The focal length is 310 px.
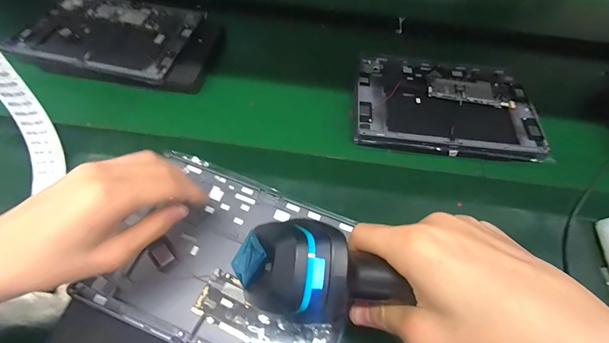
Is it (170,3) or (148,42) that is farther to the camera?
(170,3)

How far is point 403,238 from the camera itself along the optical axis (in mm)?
177

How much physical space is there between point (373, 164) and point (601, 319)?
11.37 inches

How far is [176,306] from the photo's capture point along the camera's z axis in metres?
0.292

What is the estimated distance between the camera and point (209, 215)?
33.8 centimetres

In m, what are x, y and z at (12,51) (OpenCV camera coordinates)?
(-0.425, -0.175, 0.448)

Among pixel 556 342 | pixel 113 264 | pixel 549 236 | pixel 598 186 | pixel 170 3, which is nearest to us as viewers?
pixel 556 342

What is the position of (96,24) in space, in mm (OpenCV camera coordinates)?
(-339, -240, 501)

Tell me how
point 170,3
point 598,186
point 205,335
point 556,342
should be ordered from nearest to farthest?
point 556,342
point 205,335
point 598,186
point 170,3

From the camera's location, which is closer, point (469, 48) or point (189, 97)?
point (189, 97)

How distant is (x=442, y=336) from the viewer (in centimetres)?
15.9

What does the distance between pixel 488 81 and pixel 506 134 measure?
0.103 meters

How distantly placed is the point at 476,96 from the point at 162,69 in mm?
459

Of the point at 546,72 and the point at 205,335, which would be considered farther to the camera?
the point at 546,72

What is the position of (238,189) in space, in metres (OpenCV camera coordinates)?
(-0.076, 0.020, 0.352)

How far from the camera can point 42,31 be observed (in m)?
0.491

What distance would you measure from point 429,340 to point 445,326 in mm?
12

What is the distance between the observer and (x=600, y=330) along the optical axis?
13.5 cm

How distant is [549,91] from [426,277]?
19.31 inches

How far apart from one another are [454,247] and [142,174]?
0.218 m

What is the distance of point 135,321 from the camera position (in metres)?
0.282

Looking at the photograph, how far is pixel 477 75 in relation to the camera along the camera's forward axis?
0.472 m

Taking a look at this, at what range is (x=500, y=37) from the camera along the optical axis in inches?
22.55
